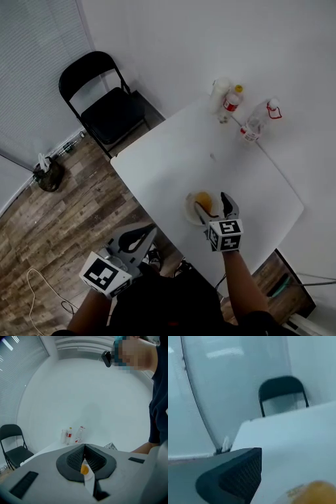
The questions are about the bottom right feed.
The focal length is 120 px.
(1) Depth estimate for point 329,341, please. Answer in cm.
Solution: It's roughly 57.3 cm from the lens.
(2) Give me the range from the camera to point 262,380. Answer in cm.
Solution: Maybe 127.7 cm.
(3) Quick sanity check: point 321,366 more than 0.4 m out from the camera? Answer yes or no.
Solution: yes
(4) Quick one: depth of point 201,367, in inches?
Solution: Estimated at 53.4 in.
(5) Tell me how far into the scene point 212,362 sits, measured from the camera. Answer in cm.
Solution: It's about 130.5 cm away.
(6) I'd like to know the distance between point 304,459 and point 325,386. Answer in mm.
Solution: Somewhere around 849 mm.
